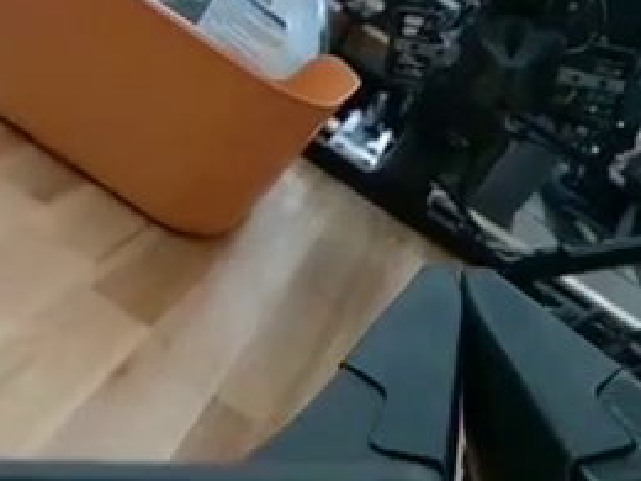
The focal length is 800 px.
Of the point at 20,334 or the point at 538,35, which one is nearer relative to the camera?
the point at 20,334

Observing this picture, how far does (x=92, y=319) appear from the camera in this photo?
40.1 centimetres

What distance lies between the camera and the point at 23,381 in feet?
1.127

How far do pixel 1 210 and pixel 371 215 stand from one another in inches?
14.65

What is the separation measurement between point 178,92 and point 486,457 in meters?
0.401

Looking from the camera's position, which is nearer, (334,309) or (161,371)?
(161,371)

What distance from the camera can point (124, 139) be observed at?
1.594ft

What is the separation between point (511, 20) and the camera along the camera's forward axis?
58.2 cm

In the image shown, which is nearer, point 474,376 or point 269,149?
point 474,376

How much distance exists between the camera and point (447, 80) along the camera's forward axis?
0.607m

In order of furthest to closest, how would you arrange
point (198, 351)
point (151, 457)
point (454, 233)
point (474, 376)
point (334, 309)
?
point (454, 233)
point (334, 309)
point (198, 351)
point (151, 457)
point (474, 376)

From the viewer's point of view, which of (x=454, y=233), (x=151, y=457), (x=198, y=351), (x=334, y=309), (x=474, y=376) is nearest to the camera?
(x=474, y=376)

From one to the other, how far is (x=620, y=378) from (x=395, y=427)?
0.074 feet

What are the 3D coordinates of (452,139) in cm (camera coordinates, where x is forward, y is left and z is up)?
(74.5, -12.5, 9.6)

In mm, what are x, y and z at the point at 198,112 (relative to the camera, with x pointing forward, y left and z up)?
(464, 69, 74)

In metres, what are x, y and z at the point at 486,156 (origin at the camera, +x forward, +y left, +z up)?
(0.740, -0.157, 0.079)

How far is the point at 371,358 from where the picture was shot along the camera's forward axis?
0.078 m

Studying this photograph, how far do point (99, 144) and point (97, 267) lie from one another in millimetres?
92

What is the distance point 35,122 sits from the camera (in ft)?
1.636

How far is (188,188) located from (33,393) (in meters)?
0.180

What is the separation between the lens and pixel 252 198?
511 millimetres

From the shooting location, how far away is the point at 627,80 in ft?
1.867
